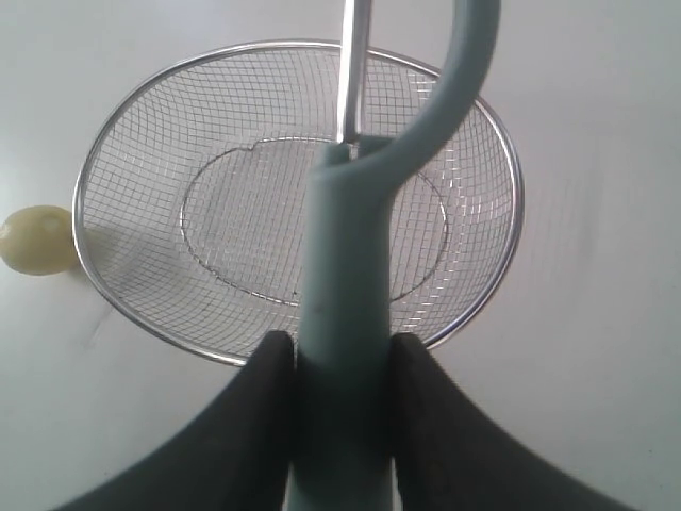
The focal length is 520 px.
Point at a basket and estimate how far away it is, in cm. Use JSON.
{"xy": [487, 292], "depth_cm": 27.1}
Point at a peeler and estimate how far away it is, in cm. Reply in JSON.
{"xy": [345, 309], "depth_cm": 10.1}
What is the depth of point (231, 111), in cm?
41.4
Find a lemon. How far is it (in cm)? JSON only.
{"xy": [38, 241], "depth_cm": 40.1}
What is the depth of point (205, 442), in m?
0.07
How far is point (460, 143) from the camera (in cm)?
33.1
